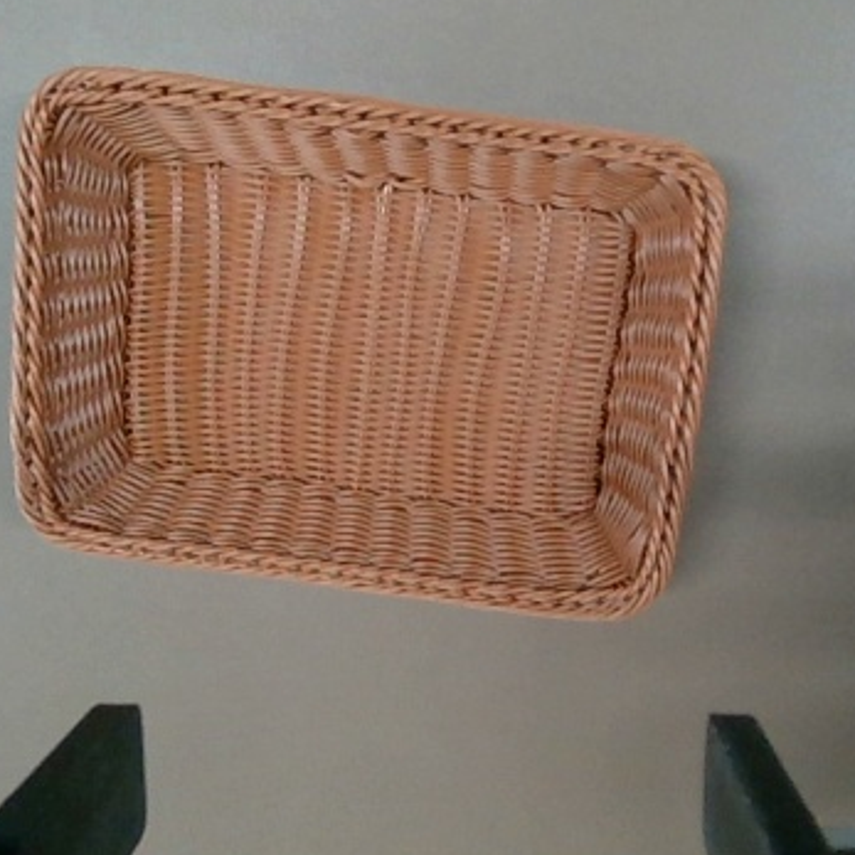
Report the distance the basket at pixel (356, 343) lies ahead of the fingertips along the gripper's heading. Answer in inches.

14.8 inches

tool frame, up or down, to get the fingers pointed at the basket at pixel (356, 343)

up

